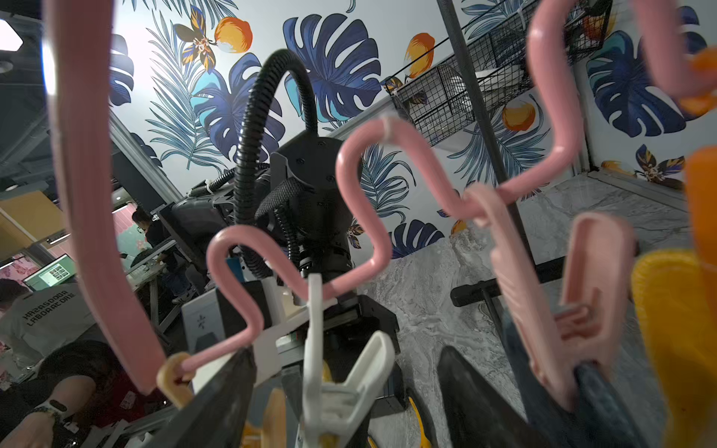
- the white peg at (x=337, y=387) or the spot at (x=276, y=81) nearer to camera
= white peg at (x=337, y=387)
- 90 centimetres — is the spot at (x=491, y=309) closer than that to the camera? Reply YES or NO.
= YES
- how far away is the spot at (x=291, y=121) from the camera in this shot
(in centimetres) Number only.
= 65.0
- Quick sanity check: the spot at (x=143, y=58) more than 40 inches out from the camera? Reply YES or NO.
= NO
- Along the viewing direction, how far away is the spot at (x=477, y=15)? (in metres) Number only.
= 0.550
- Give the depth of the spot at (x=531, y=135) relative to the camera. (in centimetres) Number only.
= 66.1
